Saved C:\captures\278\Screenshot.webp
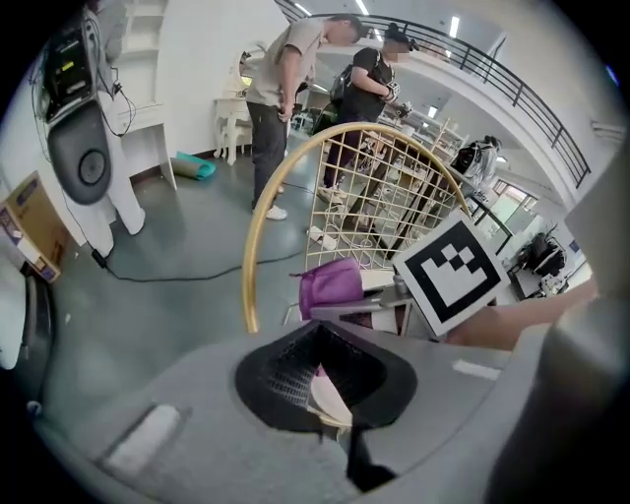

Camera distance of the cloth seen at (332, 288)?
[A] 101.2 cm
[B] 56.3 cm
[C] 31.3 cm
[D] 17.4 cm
[D] 17.4 cm
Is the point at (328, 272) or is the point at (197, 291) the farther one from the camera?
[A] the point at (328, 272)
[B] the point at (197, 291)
[B] the point at (197, 291)
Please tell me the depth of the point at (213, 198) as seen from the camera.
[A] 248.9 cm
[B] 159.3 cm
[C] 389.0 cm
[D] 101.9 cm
[D] 101.9 cm
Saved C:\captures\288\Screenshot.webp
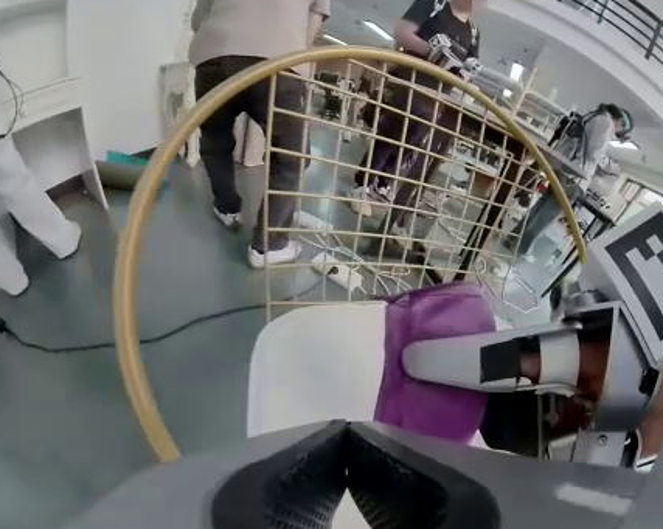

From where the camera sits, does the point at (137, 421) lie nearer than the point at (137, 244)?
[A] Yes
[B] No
[B] No
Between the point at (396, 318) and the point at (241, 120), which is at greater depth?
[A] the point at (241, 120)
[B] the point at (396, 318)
[A] the point at (241, 120)
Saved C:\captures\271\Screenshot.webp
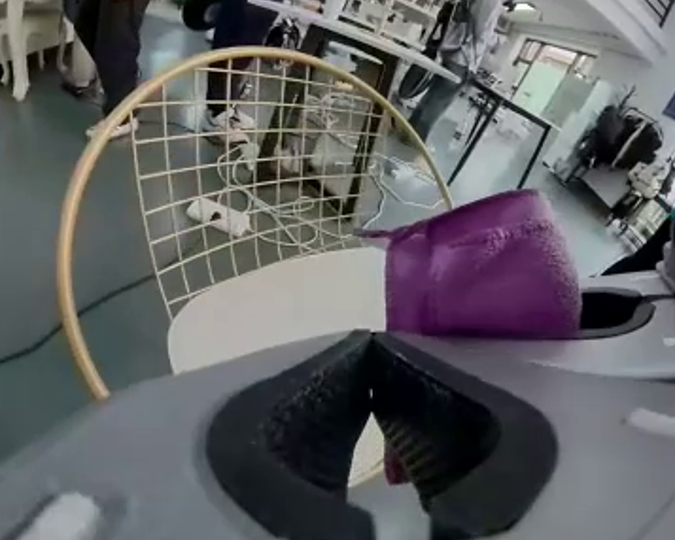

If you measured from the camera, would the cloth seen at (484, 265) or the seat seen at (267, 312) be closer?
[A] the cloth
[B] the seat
[A] the cloth
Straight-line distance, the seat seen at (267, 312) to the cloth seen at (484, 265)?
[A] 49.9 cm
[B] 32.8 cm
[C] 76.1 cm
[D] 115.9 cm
[B] 32.8 cm
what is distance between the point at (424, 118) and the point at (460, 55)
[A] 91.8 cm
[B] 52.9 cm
[B] 52.9 cm
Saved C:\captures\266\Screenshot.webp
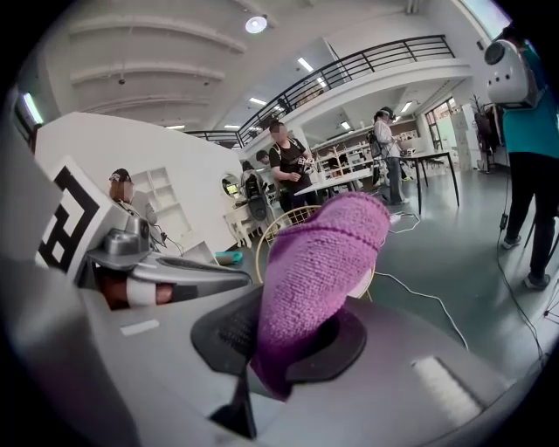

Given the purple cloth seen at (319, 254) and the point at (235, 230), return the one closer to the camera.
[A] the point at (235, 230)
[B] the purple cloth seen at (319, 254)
[B] the purple cloth seen at (319, 254)
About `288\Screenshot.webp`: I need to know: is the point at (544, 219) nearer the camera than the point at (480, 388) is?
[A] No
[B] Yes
[A] No
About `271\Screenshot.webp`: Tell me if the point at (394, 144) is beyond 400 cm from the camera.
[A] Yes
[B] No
[B] No
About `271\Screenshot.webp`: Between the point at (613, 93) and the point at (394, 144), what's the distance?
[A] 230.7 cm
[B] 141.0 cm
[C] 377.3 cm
[C] 377.3 cm
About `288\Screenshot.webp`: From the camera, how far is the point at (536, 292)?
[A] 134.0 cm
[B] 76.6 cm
[A] 134.0 cm
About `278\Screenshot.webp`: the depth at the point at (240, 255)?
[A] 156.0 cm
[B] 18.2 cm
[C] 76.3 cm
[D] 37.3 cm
[C] 76.3 cm
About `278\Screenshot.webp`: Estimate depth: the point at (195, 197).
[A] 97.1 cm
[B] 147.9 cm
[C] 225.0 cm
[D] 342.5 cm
[A] 97.1 cm
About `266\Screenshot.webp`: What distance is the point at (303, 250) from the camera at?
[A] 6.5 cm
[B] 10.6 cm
[A] 6.5 cm
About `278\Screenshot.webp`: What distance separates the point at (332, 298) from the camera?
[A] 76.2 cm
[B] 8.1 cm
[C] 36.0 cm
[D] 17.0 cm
[D] 17.0 cm
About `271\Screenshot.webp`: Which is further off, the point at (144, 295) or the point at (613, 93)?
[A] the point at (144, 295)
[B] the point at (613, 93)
[B] the point at (613, 93)
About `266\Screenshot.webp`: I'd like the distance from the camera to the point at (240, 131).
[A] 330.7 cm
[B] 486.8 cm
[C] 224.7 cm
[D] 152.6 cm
[B] 486.8 cm
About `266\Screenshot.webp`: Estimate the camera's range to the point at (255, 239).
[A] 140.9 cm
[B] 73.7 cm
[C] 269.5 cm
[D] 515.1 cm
[C] 269.5 cm
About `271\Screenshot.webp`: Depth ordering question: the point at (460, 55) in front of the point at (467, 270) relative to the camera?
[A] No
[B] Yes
[A] No
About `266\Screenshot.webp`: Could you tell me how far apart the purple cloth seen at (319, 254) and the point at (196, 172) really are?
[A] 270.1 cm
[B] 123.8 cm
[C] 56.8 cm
[A] 270.1 cm
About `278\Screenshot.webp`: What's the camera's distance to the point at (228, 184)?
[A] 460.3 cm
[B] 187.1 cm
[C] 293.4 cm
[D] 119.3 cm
[D] 119.3 cm
